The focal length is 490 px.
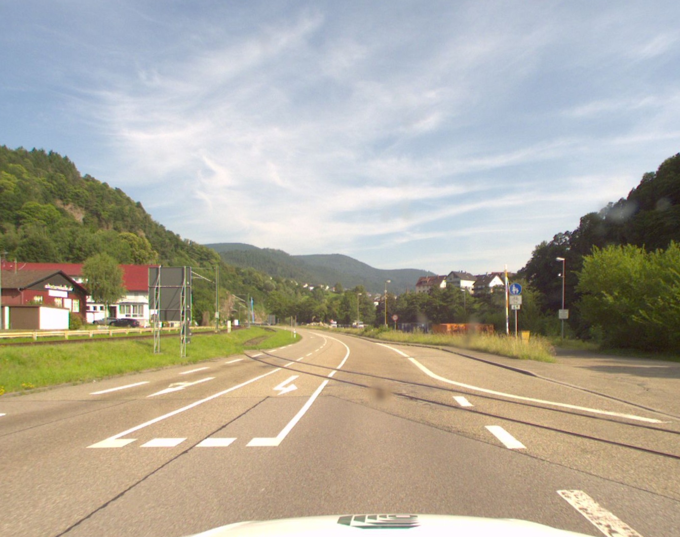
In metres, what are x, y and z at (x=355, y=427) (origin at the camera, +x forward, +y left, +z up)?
(7.00, -0.24, -2.31)

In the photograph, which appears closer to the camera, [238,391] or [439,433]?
[439,433]

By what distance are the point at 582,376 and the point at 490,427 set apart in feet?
26.7

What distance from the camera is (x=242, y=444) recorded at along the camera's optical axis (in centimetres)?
611

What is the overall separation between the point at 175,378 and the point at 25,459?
10.8 meters

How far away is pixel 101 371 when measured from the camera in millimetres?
17229

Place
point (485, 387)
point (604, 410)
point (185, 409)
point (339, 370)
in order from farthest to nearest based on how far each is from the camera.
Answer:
point (339, 370) → point (485, 387) → point (185, 409) → point (604, 410)

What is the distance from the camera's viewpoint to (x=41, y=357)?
57.4ft

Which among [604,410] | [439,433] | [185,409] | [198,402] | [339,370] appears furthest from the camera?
[339,370]

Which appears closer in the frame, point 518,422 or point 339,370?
point 518,422

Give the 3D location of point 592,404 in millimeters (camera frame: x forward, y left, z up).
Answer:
(8839, -4829, -2549)

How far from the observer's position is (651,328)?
26.5 m

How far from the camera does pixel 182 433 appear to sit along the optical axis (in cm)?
688

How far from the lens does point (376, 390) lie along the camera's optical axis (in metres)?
11.3

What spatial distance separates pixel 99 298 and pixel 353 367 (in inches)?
2599

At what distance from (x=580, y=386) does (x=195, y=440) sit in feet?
30.7

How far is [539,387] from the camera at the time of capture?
11464 mm

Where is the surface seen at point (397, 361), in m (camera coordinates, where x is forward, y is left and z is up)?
(21.47, -2.57, -4.14)

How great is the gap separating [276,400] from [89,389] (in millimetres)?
6272

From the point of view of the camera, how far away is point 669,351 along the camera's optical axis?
85.6ft

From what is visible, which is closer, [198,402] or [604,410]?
[604,410]

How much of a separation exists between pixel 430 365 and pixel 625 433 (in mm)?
12486

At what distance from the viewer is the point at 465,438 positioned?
6116mm
